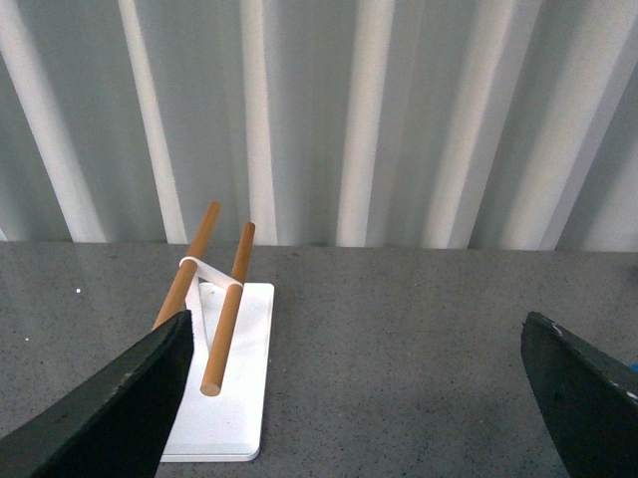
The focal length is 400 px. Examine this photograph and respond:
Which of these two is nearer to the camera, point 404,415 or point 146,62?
point 404,415

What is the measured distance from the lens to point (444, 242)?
26.91 inches

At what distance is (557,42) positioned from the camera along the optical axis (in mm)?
533

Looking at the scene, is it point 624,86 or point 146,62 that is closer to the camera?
point 146,62

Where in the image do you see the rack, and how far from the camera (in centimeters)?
(234,399), 40.9 centimeters

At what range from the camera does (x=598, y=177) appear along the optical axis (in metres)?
0.662

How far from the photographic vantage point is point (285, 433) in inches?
15.10

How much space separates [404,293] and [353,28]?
1.205ft

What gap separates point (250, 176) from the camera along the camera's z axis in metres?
0.619

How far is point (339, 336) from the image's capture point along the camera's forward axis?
49.8 centimetres

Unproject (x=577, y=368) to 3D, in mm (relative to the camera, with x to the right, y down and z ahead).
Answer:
(53, 25, 80)

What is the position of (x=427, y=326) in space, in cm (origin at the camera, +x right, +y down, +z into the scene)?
(14.3, 10.7, 52.3)

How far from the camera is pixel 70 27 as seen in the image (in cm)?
50.7

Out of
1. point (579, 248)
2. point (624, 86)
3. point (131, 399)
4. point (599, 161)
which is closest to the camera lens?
point (131, 399)

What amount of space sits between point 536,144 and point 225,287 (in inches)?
20.59

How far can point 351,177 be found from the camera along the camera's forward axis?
2.015 feet

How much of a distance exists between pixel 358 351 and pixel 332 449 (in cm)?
12.9

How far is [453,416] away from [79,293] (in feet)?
1.648
